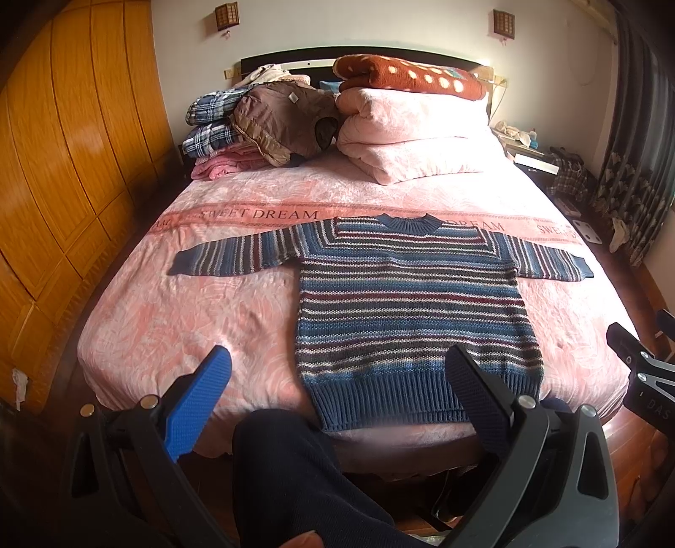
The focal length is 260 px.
Of the two, pixel 301,482 and pixel 353,118, which is closest to the camera? Answer: pixel 301,482
Report the depth value at pixel 322,148. Measure in cm. Answer: 102.2
Give me the range from the camera to pixel 349,323. Measure in cm. Answer: 47.8
Is it pixel 419,259 or pixel 501,188 that's closer to the camera? Answer: pixel 419,259
Work out how far pixel 147,281 is from the camera's viewpoint. Measure in cm. Answer: 58.1
Can you estimate how far pixel 349,323 is from pixel 419,259? Measure in cm. Answer: 24.4
distance pixel 147,281 and pixel 501,188
Measure in cm. Answer: 131.1
